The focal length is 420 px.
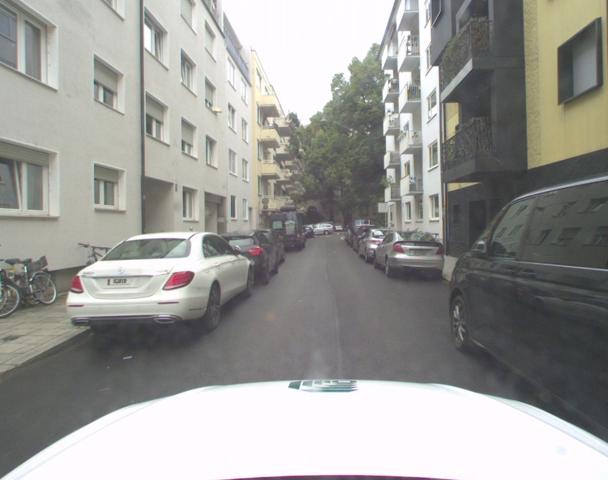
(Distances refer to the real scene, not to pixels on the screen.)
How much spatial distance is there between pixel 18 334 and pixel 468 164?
10.9 metres

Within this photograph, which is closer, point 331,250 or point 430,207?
point 430,207

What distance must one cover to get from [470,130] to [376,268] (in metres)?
5.89

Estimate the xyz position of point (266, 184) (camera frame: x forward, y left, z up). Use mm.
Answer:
(36936, 3301, 4878)

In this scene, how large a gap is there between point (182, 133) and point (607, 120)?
1463 centimetres

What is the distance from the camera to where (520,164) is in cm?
1150

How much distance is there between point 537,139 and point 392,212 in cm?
2589

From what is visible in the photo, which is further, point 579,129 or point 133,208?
point 133,208

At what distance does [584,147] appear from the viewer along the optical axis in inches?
354

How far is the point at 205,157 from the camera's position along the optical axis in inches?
793

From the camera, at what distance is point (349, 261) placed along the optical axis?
59.4 ft

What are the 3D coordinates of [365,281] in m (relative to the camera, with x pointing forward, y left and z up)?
(11.27, -1.68, -1.11)

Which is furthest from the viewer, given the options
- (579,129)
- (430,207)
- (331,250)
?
(331,250)

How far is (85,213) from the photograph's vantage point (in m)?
10.6

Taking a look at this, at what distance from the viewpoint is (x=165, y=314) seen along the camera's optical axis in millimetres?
5323

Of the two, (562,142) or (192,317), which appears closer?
(192,317)

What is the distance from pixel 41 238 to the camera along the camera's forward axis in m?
9.02

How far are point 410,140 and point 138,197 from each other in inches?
751

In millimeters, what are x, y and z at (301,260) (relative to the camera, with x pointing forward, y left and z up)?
(18796, 103, -894)

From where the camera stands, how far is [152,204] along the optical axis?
16317 mm

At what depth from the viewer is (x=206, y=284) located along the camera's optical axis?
5974mm

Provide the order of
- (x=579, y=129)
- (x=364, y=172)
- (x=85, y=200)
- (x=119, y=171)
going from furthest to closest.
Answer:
(x=364, y=172) → (x=119, y=171) → (x=85, y=200) → (x=579, y=129)

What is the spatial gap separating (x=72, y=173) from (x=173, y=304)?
644 centimetres
